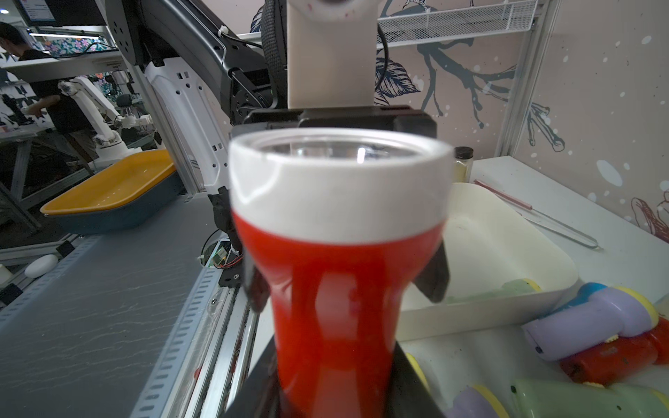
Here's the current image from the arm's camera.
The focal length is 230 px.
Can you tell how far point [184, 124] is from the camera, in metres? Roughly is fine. 0.36
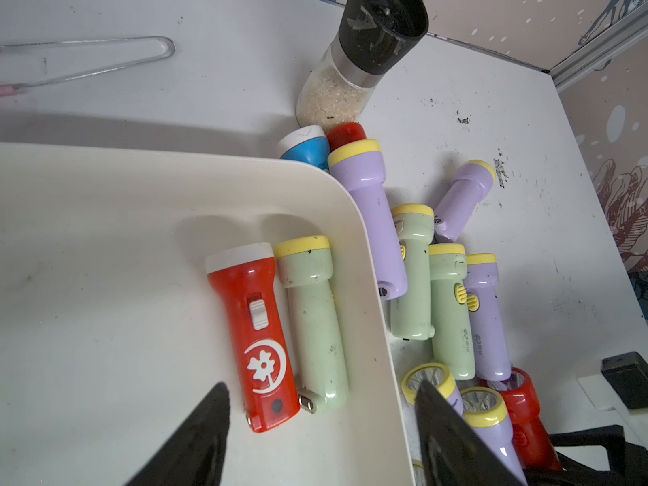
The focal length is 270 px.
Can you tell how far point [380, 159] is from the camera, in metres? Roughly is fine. 0.22
